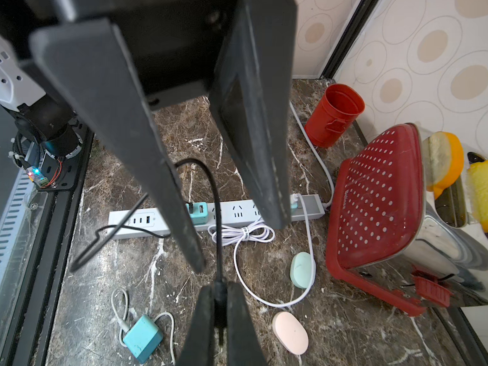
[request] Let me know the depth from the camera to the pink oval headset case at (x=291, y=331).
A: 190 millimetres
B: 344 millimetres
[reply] B: 344 millimetres
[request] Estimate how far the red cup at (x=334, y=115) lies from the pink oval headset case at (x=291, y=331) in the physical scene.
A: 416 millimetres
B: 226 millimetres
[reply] A: 416 millimetres
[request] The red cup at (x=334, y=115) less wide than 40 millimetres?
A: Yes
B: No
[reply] B: No
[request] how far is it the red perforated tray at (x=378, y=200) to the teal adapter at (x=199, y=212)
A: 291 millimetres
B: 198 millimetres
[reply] A: 291 millimetres
